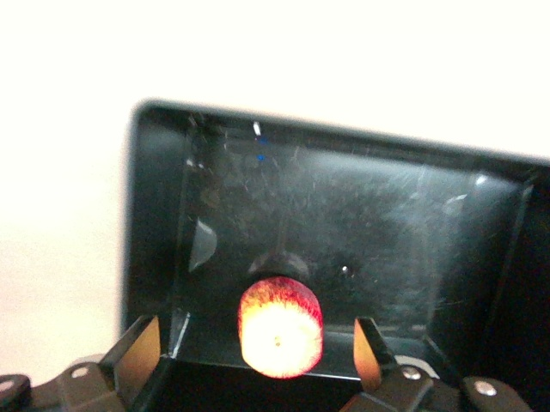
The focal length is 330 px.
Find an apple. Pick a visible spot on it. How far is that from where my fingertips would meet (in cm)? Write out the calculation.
Where the fingertips would meet: pixel (256, 335), depth ≈ 16.4 cm
Apple: pixel (279, 325), depth ≈ 24.0 cm
Ahead = object depth − fingertip depth = 24.0 − 16.4 = 7.6 cm
Right of the fingertips ≈ 1.2 cm
Down from the fingertips ≈ 2.2 cm
Distance = √(ahead² + right² + down²) = √(7.6² + 1.2² + 2.2²) = 8.0 cm
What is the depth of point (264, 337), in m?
0.241
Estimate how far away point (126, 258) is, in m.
0.196
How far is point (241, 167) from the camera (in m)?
0.282
